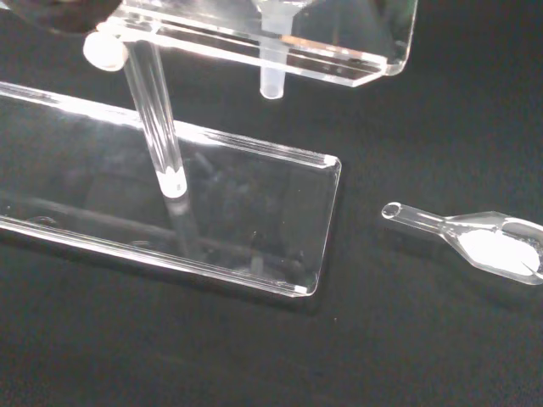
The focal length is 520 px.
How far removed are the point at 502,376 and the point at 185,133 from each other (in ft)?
0.785

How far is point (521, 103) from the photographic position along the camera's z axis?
373 mm

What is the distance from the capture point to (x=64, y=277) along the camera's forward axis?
0.296 meters

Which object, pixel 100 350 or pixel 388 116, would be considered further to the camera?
pixel 388 116

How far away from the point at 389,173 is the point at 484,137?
2.95 inches

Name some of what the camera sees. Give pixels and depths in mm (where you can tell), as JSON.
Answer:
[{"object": "small glass scoop", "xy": [474, 241]}, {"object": "black cloth", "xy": [383, 338], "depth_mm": 293}]

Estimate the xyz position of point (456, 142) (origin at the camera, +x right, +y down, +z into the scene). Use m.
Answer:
(0.124, -0.042, 0.355)

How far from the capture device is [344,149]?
347 millimetres

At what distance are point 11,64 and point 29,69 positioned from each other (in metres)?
0.014

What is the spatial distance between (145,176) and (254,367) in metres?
0.135

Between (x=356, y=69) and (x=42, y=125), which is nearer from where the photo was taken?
(x=356, y=69)

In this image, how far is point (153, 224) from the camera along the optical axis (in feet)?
1.027

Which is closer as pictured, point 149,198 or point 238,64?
point 149,198

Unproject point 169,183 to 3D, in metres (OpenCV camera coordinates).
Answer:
(-0.062, -0.012, 0.305)

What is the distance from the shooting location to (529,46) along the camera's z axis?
399 mm

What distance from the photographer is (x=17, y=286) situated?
0.960ft

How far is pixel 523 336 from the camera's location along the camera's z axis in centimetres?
29.9

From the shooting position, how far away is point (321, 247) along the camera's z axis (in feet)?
1.029
